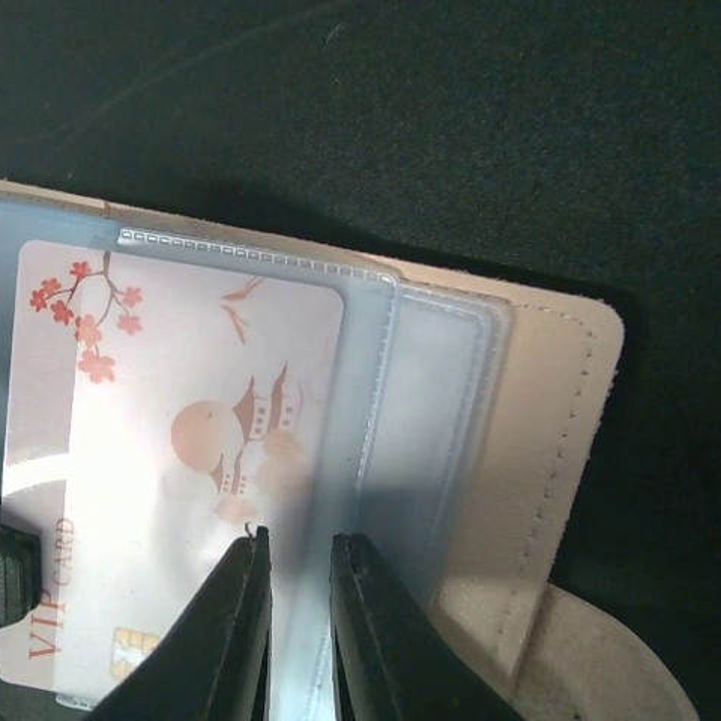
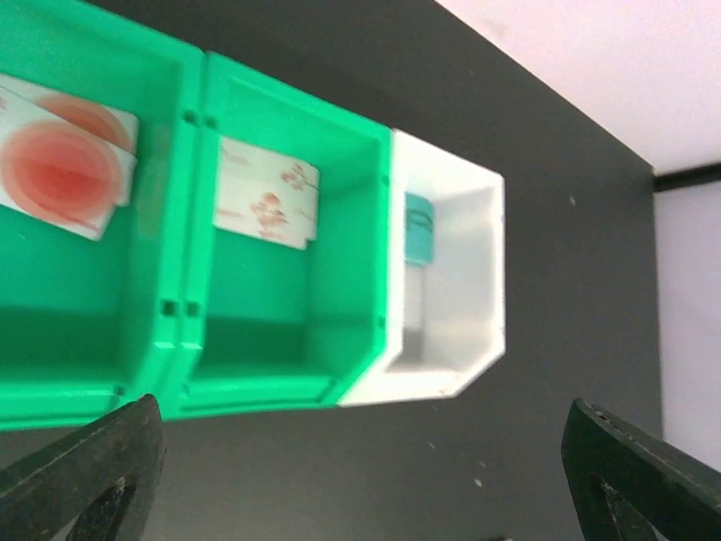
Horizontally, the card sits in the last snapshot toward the left.
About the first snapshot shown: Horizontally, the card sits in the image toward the left.
